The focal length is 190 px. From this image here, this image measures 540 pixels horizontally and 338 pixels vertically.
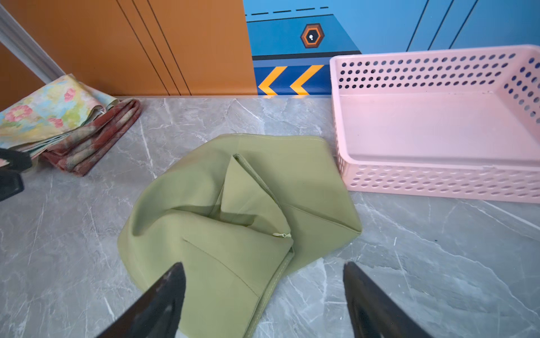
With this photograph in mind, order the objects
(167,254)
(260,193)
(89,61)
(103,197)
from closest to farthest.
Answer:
1. (167,254)
2. (260,193)
3. (103,197)
4. (89,61)

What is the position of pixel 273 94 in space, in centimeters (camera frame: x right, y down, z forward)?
(2.7, -17.3, 50.7)

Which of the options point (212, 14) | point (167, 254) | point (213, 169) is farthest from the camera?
point (212, 14)

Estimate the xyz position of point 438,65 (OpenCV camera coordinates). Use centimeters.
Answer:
(33.2, -17.4, 36.0)

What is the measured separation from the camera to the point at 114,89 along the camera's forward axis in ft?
1.962

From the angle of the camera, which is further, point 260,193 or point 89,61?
point 89,61

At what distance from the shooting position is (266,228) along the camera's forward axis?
0.267m

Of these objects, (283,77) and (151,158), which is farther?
(283,77)

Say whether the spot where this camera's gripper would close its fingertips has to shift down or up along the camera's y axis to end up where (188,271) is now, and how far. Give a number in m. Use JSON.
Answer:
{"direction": "down", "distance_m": 0.072}

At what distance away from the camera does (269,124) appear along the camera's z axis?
1.365 feet

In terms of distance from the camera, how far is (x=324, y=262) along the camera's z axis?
0.842 ft

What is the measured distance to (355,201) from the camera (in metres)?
0.298

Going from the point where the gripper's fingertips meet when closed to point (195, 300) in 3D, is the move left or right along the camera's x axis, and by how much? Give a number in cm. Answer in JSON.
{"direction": "left", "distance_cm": 8.0}

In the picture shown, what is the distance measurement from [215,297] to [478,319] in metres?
0.288

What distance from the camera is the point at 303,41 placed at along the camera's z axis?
39.9 cm

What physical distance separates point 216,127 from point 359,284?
40.3cm

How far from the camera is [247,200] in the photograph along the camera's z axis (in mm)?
286

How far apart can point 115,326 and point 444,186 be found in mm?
349

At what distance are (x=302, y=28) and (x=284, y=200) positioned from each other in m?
0.324

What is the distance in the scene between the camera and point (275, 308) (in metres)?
0.234

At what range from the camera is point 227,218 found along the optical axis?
11.26 inches

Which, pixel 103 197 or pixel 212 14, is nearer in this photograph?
pixel 103 197

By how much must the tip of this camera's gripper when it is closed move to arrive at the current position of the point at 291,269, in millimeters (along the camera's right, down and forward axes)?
(38, 80, 155)

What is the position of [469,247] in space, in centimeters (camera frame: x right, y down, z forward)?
(26.2, 10.0, 24.0)

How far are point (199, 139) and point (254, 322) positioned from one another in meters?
0.327

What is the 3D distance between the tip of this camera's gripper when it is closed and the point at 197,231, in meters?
0.173

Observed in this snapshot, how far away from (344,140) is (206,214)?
0.752 feet
